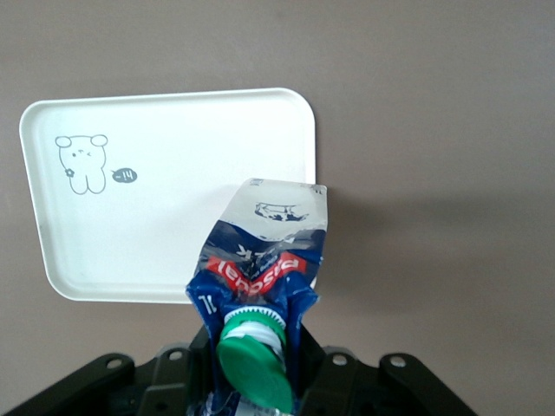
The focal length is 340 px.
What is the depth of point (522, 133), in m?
0.312
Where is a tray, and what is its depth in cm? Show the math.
Position in the image: (133, 175)
Edge pixels: (165, 95), (176, 302)
Span in pixels = √((176 - 165)² + (302 - 95)²) = 207 px
Physical span ≈ 23.0 cm
Depth = focal length × physical span / span in pixels = 340 × 23.0 / 207 = 37.8 cm
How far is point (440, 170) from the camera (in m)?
0.327
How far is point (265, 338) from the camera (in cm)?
11.1
